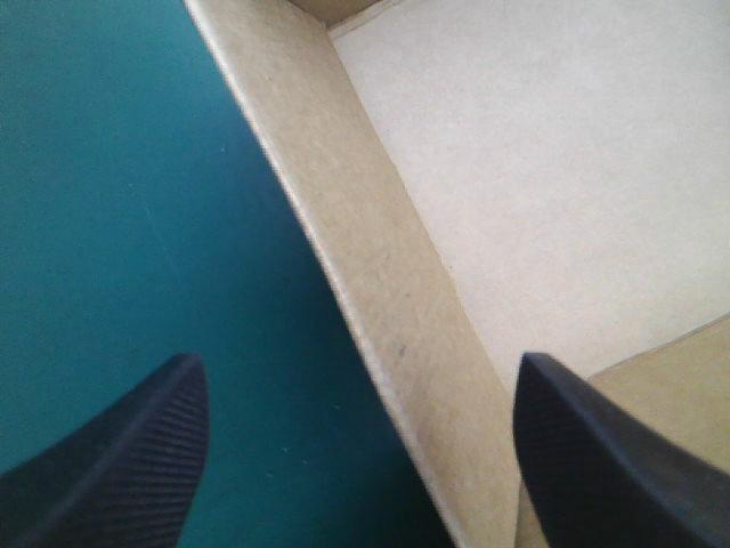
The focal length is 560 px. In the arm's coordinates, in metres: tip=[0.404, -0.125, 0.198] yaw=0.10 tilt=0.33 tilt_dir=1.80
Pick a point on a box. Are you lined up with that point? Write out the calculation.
Box: at (503, 171)
Where the gripper would land: (368, 393)
Error right in the image ≈ 0.055 m
Error up in the image ≈ 0.057 m
Image right, in the arm's axes = (cos(yaw), sin(yaw)) = (cos(0.10), sin(0.10)) = (0.995, 0.100)
Image up, in the arm's axes = (-sin(yaw), cos(yaw)) = (-0.100, 0.995)
Move = error right × image right + error up × image up = 0.055 × (0.995, 0.100) + 0.057 × (-0.100, 0.995) = (0.049, 0.062) m
New position = tip + move = (0.404, -0.125) + (0.049, 0.062) = (0.453, -0.063) m
Distance to move = √(0.049² + 0.062²) = 0.079 m
Lined up (within 0.02 m)? 0.079 ≥ 0.02, so no
